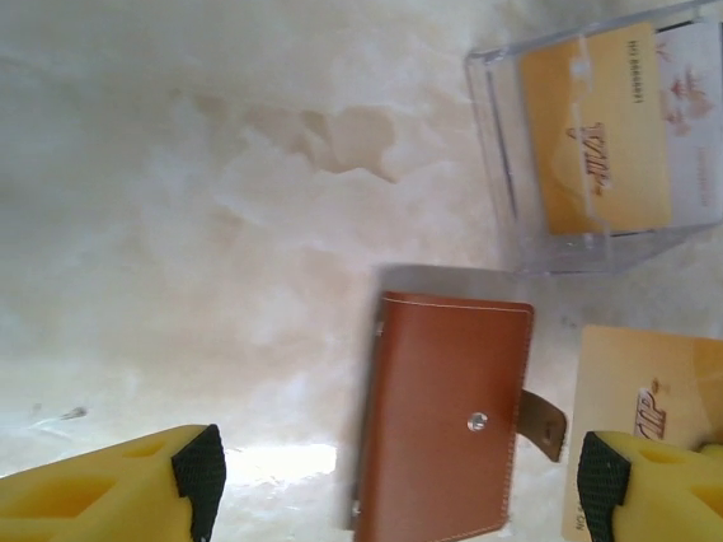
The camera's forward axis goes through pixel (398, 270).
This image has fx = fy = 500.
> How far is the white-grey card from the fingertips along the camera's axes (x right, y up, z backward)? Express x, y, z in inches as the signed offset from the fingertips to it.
(5.0, 4.0, -4.7)
